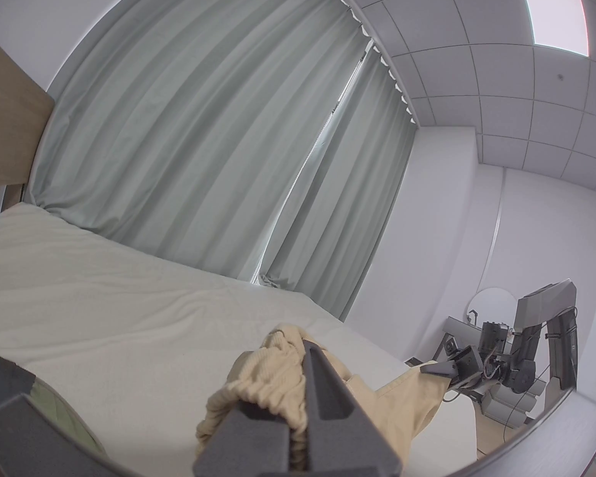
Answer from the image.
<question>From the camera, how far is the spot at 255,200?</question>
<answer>121.4 centimeters</answer>
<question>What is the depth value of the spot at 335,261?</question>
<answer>184.8 centimeters</answer>
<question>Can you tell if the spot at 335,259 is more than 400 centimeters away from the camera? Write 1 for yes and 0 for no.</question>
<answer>0</answer>
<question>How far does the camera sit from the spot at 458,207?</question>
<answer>178.1 centimeters</answer>
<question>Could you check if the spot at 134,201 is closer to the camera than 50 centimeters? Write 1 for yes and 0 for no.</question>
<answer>0</answer>
